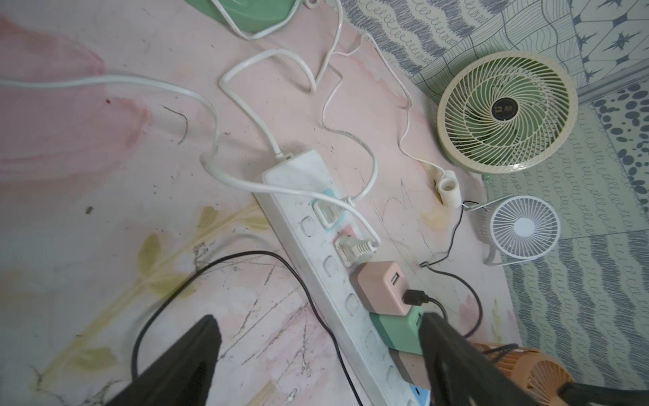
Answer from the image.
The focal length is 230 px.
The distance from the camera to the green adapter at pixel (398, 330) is 8.3 inches.
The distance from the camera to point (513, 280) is 25.6 inches.
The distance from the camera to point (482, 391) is 2.4 inches.
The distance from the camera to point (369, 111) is 15.4 inches.
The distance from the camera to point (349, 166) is 12.6 inches.
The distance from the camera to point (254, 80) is 10.2 inches.
